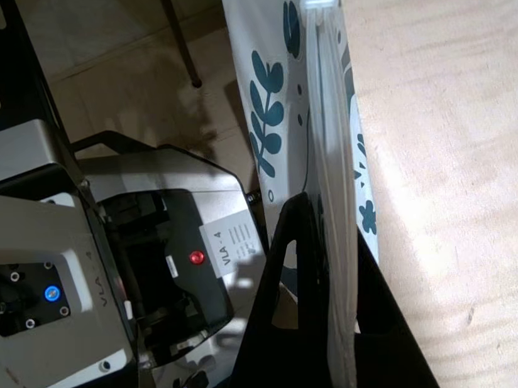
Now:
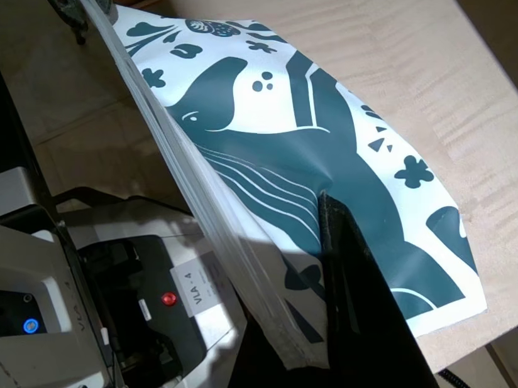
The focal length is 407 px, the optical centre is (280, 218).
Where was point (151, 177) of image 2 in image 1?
[182, 121]
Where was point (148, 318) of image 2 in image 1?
[174, 275]
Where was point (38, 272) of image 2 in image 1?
[54, 246]
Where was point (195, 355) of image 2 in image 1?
[221, 315]
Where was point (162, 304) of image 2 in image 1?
[190, 262]
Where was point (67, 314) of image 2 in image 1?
[88, 290]
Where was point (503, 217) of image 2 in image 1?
out of view
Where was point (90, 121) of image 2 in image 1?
[120, 55]
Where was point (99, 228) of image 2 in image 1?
[127, 178]
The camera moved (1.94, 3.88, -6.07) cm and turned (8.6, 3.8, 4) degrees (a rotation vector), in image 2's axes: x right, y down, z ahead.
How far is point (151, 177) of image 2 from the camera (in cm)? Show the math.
Match in image 1: (182, 121)
Lens distortion: small
Corrected for the turn = (182, 121) rotated by (-8.6, -3.8, -4) degrees = (151, 190)
Shift in y = 190 - 177 = 13 px
Pixels from centre = 190 - 218 = -28 px
Depth = (focal length · move down - pixels from centre · move ahead) / shift = (407 · 3.88 - (-28) · (-6.07)) / 13 = (1579.16 - 169.96) / 13 = 1409.2 / 13 = 108.4 cm
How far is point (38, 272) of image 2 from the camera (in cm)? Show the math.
Match in image 1: (54, 246)
Lens distortion: small
Corrected for the turn = (54, 246) rotated by (-8.6, -3.8, -4) degrees = (16, 329)
Shift in y = 329 - 272 = 57 px
Pixels from centre = 329 - 218 = 111 px
Depth = (focal length · move down - pixels from centre · move ahead) / shift = (407 · 3.88 - 111 · (-6.07)) / 57 = (1579.16 - (-673.77)) / 57 = 2252.93 / 57 = 39.5 cm
